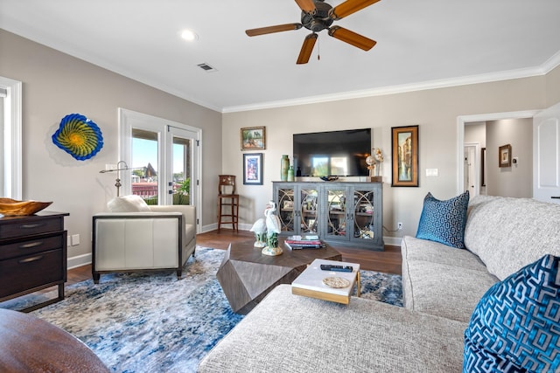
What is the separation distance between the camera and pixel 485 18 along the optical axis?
2.31m

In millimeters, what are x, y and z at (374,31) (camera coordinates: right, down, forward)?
(941, -1535, 2553)

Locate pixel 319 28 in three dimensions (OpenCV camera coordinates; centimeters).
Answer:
(32, -129, 209)

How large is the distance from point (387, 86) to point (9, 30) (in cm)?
447

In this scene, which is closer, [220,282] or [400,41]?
[220,282]

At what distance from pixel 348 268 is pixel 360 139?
3.09 meters

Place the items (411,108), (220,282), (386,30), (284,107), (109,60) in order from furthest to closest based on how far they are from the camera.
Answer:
(284,107) > (411,108) > (109,60) > (386,30) > (220,282)

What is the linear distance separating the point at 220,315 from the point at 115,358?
0.65 m

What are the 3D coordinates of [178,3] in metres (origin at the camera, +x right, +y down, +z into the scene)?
(-0.84, -1.51, 2.12)

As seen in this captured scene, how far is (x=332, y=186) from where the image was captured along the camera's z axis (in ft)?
13.0

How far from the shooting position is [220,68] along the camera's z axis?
3.37 meters

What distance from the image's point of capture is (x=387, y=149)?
13.3ft

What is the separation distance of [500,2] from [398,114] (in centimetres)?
192

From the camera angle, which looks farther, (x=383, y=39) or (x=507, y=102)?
(x=507, y=102)

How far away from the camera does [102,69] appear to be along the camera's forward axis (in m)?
3.20

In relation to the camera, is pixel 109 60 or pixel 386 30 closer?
pixel 386 30

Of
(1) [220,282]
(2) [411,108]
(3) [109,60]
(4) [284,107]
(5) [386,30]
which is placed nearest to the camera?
(1) [220,282]

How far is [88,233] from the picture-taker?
10.1 feet

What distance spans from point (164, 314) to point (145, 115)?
2.90 meters

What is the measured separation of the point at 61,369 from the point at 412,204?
4.19 metres

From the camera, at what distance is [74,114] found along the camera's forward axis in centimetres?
288

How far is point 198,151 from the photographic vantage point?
4.75 metres

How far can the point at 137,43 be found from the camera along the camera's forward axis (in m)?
2.75
